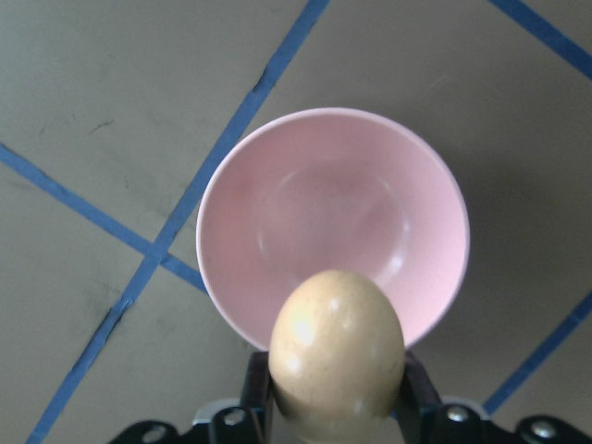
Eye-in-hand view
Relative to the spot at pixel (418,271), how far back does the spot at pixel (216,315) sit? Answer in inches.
About 1.9 inches.

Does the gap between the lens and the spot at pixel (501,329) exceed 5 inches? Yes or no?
Yes.

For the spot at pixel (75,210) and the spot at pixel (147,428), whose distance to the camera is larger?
The spot at pixel (75,210).

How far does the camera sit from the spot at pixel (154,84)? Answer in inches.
About 10.1 inches.

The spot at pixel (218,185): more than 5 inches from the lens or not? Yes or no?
Yes.

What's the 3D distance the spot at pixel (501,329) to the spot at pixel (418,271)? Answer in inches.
About 3.3 inches.

